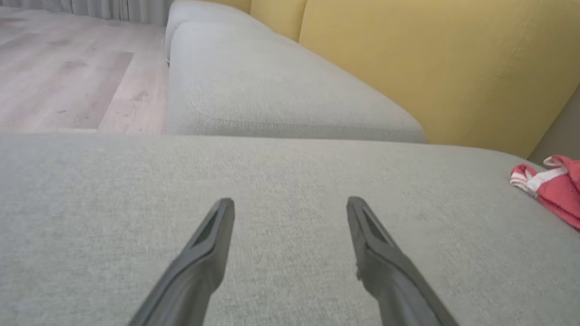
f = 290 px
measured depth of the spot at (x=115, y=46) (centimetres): 205.3
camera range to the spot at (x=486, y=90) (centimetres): 62.1
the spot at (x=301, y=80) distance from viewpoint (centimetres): 66.1
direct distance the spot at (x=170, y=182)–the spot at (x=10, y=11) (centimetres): 349.0
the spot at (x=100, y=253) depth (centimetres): 15.8
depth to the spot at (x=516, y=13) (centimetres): 57.4
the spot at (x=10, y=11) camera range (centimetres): 243.5
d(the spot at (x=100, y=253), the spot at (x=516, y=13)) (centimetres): 78.4
